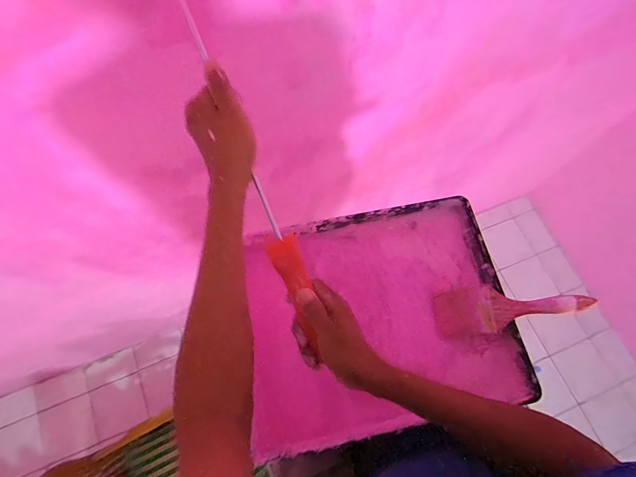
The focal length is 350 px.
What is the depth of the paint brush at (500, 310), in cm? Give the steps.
Edges: (436, 328), (593, 297)
Actual size across the line of sight ≈ 20.8 cm
Size in the image = √((593 − 436)² + (328 − 297)²) = 160 px
Depth = focal length × actual size / size in the image = 350 × 20.8 / 160 = 45.5 cm
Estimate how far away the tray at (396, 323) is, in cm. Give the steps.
Edges: (251, 444), (538, 381)
Actual size across the line of sight ≈ 40.9 cm
Size in the image = √((538 − 251)² + (444 − 381)²) = 294 px
Depth = focal length × actual size / size in the image = 350 × 40.9 / 294 = 48.7 cm
